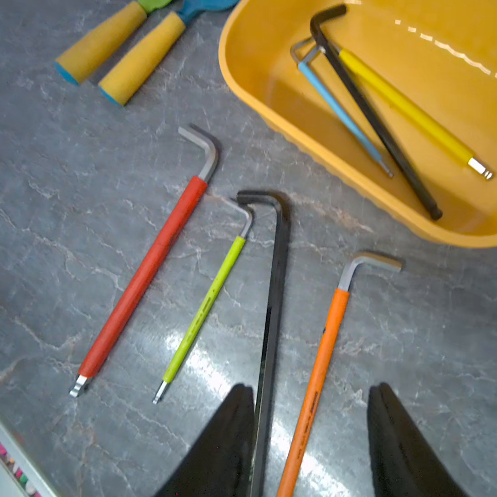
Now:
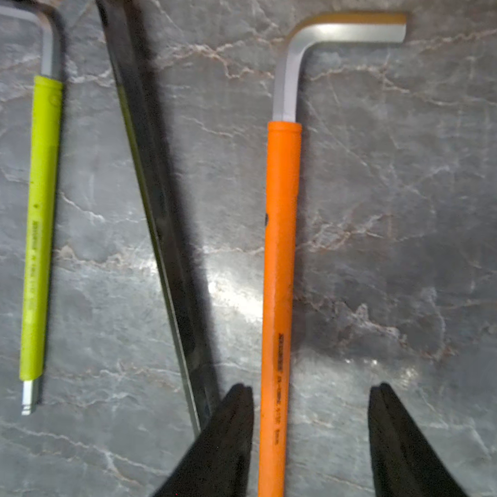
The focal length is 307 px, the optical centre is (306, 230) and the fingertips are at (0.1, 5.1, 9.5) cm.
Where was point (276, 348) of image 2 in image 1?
[312, 399]
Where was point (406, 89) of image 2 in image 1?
[398, 290]
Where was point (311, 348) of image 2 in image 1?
[327, 407]
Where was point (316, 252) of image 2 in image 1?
[342, 354]
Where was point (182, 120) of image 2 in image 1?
[295, 272]
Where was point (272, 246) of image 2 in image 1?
[325, 342]
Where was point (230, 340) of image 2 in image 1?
[285, 391]
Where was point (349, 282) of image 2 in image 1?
[355, 375]
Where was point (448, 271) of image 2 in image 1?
[406, 383]
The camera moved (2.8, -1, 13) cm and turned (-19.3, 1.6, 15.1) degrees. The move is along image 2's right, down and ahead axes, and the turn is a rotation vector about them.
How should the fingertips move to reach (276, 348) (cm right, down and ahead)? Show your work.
Match in image 1: (312, 399)
Lens distortion: small, but non-square pixels can throw off triangulation
Depth ~ 11.2 cm
Right of the camera ~ -1.1 cm
Down from the camera ~ 4.0 cm
Offset = (right, down, depth) - fingertips = (-1.1, 4.0, 11.2) - (0.1, 5.1, 9.5) = (-1.2, -1.1, 1.7) cm
Would the fingertips close on that exact spot? no
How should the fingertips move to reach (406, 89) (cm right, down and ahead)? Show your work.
Match in image 1: (398, 290)
Lens distortion: small, but non-square pixels can throw off triangulation
Depth ~ 10.3 cm
Right of the camera ~ 3.4 cm
Down from the camera ~ -4.4 cm
Offset = (right, down, depth) - fingertips = (3.4, -4.4, 10.3) - (0.1, 5.1, 9.5) = (3.3, -9.5, 0.8) cm
Would the fingertips close on that exact spot? no
